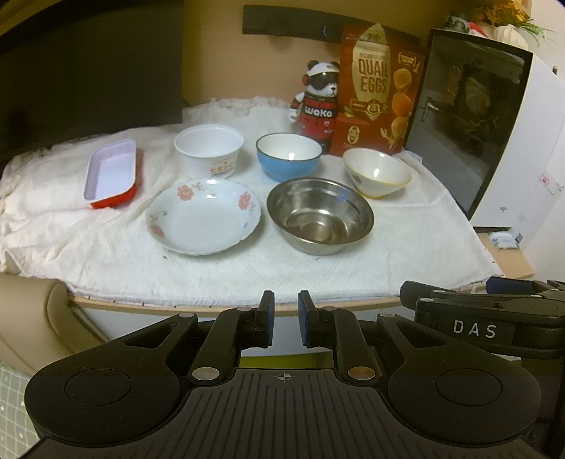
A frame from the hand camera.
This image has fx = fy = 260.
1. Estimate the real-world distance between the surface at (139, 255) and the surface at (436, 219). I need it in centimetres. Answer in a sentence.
The surface at (436, 219) lies at a distance from the surface at (139, 255) of about 58.2 cm.
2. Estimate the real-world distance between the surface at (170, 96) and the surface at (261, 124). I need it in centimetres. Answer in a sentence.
The surface at (261, 124) lies at a distance from the surface at (170, 96) of about 25.2 cm.
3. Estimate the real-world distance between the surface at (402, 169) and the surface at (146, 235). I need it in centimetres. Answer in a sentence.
The surface at (146, 235) lies at a distance from the surface at (402, 169) of about 53.3 cm.
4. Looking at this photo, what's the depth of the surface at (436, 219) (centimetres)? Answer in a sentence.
In camera coordinates, the surface at (436, 219) has a depth of 51.0 cm.
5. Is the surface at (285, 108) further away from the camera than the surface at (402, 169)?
Yes.
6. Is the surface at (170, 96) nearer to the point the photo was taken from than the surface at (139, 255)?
No.
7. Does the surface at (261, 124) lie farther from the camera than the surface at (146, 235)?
Yes.
